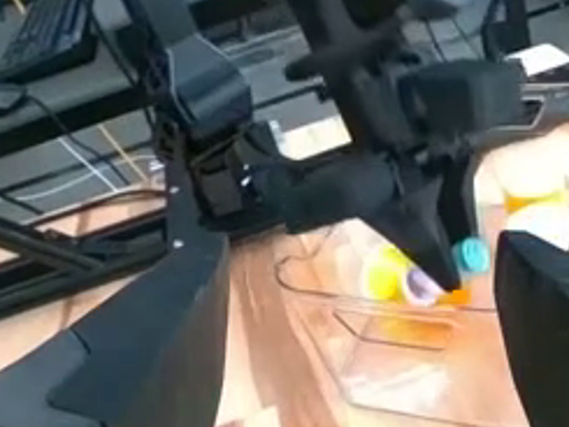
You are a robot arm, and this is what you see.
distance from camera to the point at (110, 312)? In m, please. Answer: ~0.080 metres
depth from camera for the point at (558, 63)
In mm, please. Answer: ~801 millimetres
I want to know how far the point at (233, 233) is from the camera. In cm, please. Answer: ~69.0 centimetres
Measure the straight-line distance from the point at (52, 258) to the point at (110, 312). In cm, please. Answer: ~65.1 centimetres
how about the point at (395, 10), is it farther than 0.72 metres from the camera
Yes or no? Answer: no
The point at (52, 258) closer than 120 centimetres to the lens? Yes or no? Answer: yes
